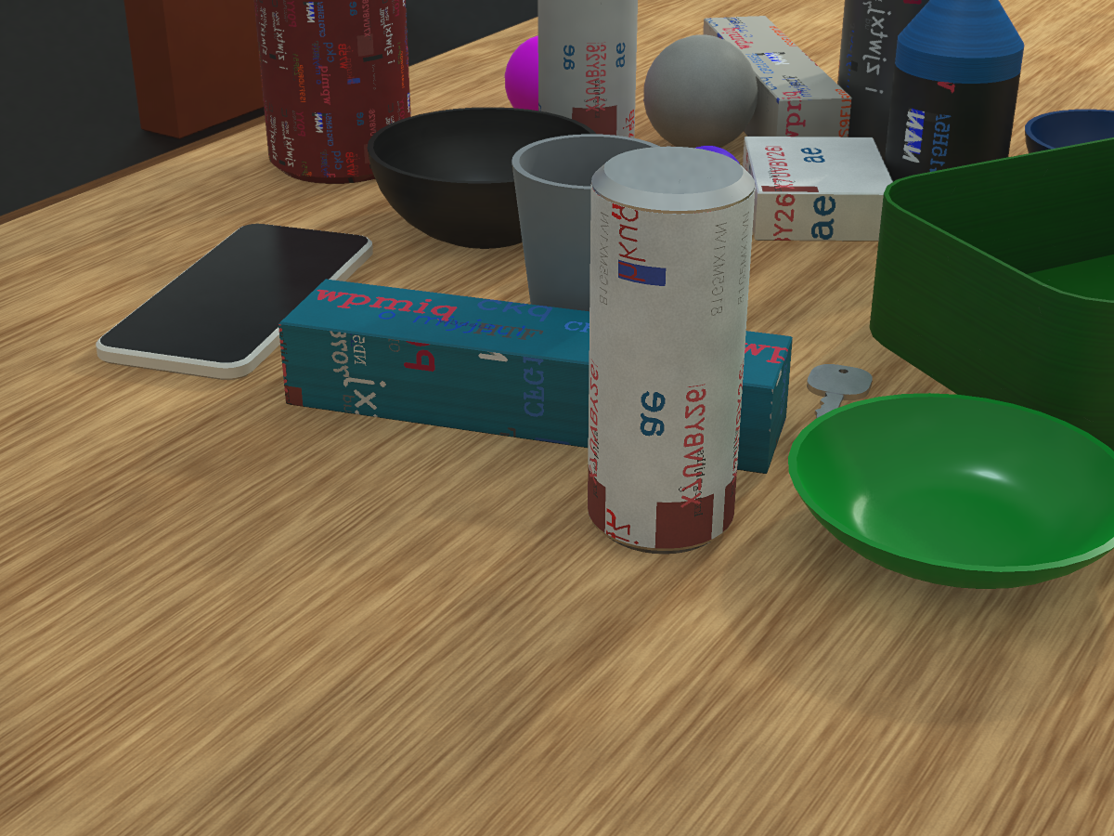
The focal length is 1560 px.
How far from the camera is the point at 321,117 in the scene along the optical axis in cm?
85.0

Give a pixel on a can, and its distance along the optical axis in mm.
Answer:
[667, 345], 504 mm

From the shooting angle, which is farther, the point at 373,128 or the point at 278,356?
the point at 373,128

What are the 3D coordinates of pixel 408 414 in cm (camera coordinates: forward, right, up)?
(63.0, -6.0, 0.1)

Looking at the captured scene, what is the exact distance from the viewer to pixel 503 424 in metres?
0.619

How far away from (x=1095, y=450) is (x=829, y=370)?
0.439 ft

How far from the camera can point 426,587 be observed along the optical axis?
53.0 cm

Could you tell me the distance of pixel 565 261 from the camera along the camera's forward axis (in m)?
0.634

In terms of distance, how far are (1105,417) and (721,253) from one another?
20.0cm

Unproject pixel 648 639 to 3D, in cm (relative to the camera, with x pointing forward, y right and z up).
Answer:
(50.5, 3.0, -7.2)

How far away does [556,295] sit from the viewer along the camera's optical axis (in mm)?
646

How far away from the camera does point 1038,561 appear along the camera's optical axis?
0.536m

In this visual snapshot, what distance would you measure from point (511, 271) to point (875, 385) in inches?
7.83

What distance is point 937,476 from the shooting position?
58.5 cm

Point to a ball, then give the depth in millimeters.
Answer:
[700, 92], 878 millimeters

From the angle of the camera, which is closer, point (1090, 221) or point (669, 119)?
point (1090, 221)

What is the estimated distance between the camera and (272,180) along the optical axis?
87.9cm

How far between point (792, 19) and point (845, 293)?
1.679 feet

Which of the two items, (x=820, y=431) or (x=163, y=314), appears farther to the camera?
(x=163, y=314)
